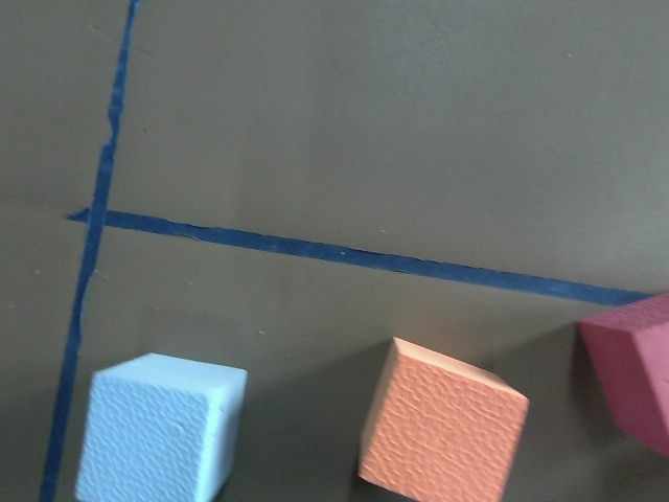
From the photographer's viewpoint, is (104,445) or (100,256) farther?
(100,256)

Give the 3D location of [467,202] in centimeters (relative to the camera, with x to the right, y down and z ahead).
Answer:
(7.7, -2.7, 28.2)

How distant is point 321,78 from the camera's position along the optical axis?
0.293 meters

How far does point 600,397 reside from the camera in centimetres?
26.9

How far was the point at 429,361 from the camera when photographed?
0.224 m

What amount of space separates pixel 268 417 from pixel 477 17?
267 mm

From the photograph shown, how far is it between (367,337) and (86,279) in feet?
0.578

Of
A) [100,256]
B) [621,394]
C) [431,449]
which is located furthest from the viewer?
[100,256]

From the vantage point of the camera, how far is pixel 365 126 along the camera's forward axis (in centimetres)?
28.9

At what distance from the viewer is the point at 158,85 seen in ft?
0.990

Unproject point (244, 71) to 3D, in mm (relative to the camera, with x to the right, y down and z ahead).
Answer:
(-56, -109, 298)

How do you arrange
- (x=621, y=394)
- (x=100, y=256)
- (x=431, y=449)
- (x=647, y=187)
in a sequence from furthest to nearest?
1. (x=100, y=256)
2. (x=647, y=187)
3. (x=621, y=394)
4. (x=431, y=449)

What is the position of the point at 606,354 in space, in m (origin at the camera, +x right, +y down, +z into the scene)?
(0.140, 0.054, 0.250)

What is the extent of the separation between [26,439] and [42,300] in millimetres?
85

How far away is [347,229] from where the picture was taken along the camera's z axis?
287mm

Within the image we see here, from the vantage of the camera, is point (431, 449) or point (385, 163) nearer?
point (431, 449)

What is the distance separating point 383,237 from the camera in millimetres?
284

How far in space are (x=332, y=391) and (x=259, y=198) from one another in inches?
4.83

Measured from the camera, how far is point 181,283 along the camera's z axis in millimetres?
293

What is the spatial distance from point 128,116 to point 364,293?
18.4 cm

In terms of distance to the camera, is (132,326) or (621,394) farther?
(132,326)

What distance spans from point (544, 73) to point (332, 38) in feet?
0.416

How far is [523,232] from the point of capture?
0.278 metres
